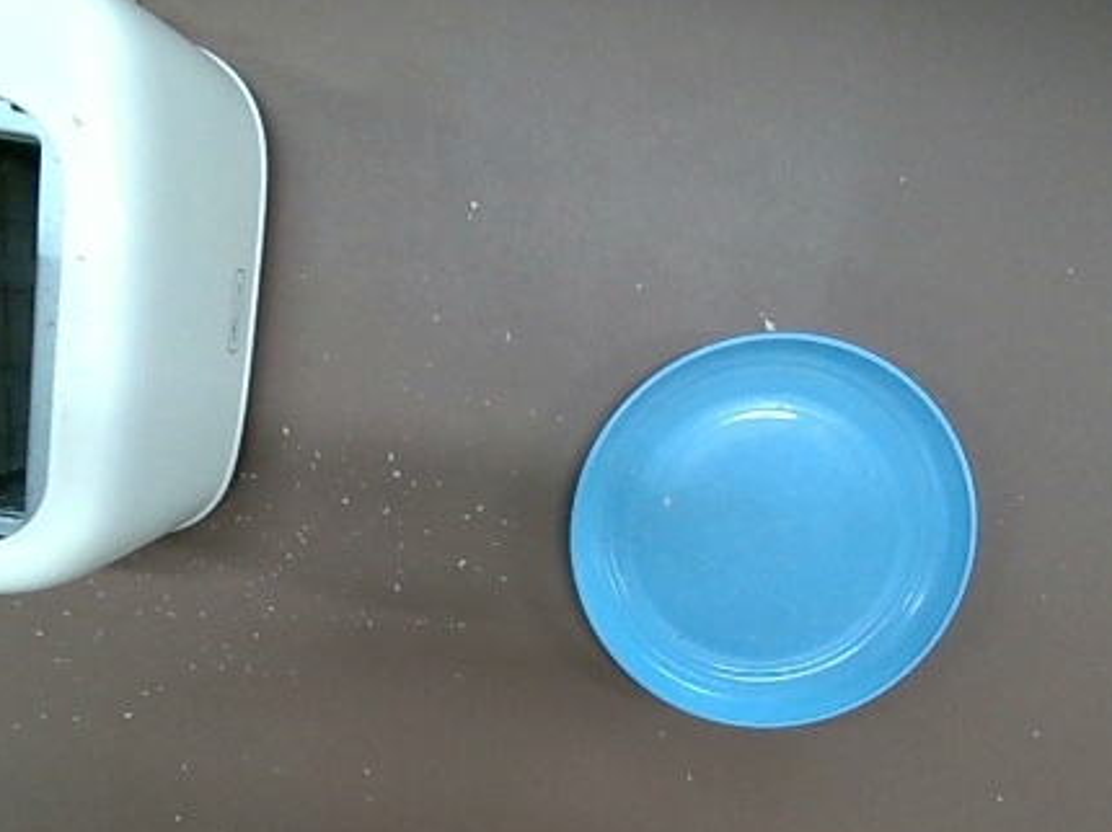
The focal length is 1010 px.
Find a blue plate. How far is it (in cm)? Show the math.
Location: (777, 497)
Edges: (572, 529), (976, 529)
Span in pixels = 976 - 572 = 404 px
Real span ≈ 19.8 cm
Depth = focal length · real span / span in pixels = 1010 · 19.8 / 404 = 49.5 cm
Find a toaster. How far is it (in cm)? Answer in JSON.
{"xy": [81, 151], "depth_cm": 32.2}
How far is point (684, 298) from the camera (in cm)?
49.1
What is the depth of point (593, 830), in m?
0.55
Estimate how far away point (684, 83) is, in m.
0.47
